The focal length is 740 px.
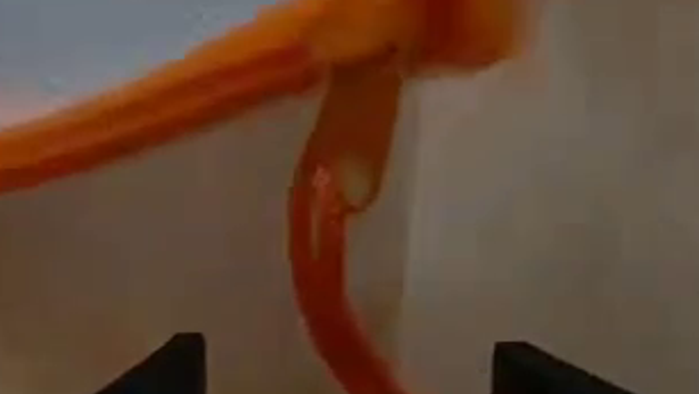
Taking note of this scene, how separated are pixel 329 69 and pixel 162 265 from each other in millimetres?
76

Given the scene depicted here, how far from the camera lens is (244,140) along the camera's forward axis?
0.564 ft

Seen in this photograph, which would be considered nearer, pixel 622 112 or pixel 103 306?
pixel 103 306

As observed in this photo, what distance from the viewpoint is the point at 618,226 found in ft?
0.583

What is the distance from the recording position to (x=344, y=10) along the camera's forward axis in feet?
0.285

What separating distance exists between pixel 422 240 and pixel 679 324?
0.057 meters

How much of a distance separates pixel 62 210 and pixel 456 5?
10.3 cm

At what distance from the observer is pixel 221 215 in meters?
0.159

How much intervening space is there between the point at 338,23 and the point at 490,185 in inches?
3.92

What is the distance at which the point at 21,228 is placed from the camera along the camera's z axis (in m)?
0.147

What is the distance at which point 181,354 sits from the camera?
0.304ft

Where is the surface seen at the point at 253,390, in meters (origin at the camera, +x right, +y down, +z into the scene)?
(-0.018, 0.037, 0.138)

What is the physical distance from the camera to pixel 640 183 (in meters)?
0.188

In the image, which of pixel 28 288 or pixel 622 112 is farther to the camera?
pixel 622 112

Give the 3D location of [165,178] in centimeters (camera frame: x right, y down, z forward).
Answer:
(-4.1, -0.4, 16.1)

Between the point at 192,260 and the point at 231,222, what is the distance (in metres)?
0.013

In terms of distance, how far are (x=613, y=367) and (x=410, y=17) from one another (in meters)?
0.102

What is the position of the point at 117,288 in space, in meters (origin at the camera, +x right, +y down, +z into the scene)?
(-0.047, 0.018, 0.144)

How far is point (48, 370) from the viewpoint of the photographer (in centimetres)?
13.1

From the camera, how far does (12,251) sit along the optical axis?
5.66 inches
